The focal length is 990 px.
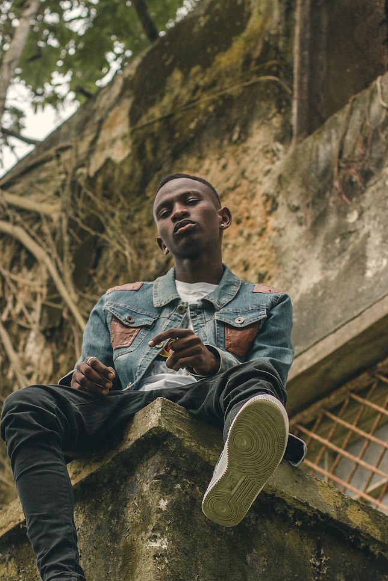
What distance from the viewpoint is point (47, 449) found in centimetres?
243

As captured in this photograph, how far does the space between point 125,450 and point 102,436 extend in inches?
5.0

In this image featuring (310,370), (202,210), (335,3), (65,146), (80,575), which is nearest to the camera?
(80,575)

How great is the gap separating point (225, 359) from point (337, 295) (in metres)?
1.94

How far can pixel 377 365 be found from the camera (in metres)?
4.40

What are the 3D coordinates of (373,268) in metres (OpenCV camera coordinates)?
(0.79, -0.10, 4.39)

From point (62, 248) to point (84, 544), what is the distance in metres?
3.84

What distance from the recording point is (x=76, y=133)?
22.2 feet

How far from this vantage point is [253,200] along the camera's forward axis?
17.0ft

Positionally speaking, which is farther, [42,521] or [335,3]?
[335,3]

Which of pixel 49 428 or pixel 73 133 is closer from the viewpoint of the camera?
pixel 49 428

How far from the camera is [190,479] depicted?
8.11 feet

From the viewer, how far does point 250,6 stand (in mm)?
5814

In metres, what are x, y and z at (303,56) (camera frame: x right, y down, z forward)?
(0.61, -1.31, 5.53)

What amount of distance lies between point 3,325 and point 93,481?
385 centimetres

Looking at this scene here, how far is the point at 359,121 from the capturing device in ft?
15.9

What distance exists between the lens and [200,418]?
2587 mm

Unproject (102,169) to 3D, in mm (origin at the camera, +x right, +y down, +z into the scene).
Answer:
(-577, -764, 6271)

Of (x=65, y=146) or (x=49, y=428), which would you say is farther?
(x=65, y=146)

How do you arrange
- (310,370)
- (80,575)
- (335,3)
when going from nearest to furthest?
1. (80,575)
2. (310,370)
3. (335,3)

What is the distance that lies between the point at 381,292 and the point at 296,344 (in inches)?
20.2

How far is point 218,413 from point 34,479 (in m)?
0.48

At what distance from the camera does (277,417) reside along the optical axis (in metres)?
2.21
